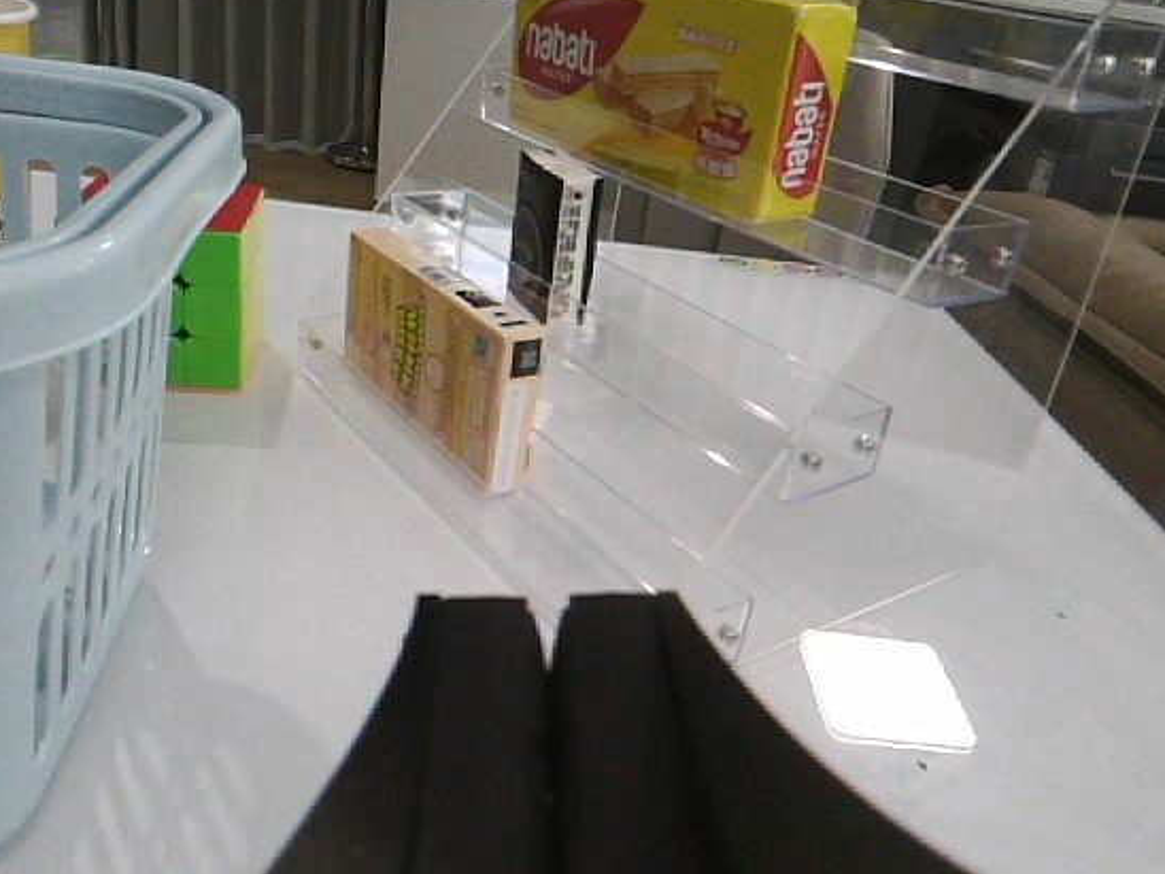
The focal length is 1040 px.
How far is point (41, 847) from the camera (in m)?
0.303
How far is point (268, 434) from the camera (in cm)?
53.1
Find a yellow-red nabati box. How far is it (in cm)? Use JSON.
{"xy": [694, 83], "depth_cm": 46.6}
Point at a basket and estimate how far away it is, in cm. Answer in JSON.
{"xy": [9, 349], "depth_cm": 19.9}
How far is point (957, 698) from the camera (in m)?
0.414
